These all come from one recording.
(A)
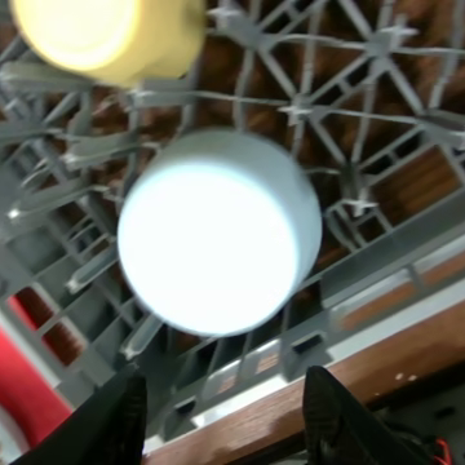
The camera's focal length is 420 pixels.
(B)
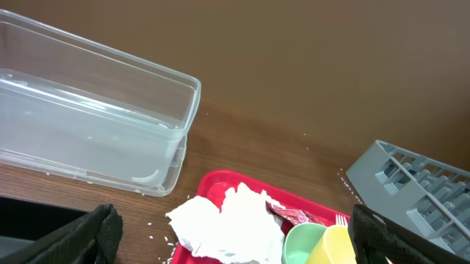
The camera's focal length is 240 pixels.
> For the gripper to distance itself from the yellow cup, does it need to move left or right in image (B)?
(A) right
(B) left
B
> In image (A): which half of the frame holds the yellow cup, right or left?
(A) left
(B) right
A
